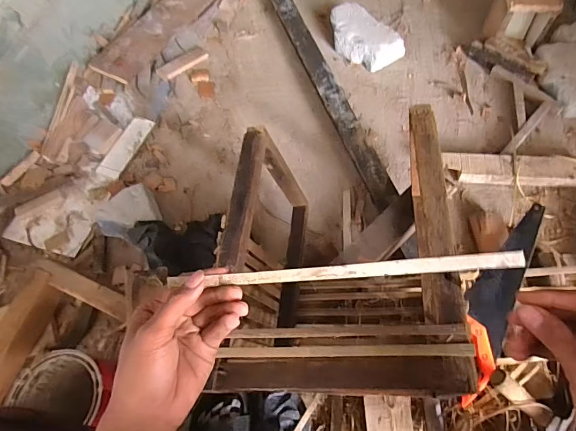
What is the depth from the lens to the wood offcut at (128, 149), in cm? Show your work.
Opposite edges: (148, 119), (103, 179)
Actual span parallel to the image plane ≈ 18.5 cm
Span in pixels = sqrt((148 - 103)^2 + (179 - 119)^2) = 75 px
Focal length ≈ 390 px
Distance from the camera = focal length * actual span / span in pixels = 390 * 18.5 / 75 = 96.2 cm
